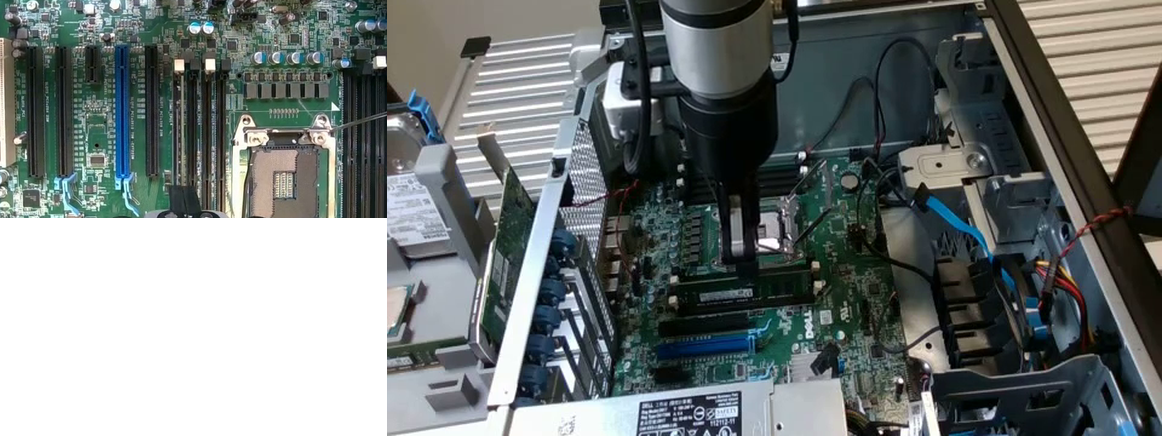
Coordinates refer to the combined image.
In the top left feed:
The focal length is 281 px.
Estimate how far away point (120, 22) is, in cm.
19.9
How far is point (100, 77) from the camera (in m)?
0.197
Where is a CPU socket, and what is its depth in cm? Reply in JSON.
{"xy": [284, 182], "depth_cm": 20.2}
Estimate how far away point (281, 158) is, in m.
0.201
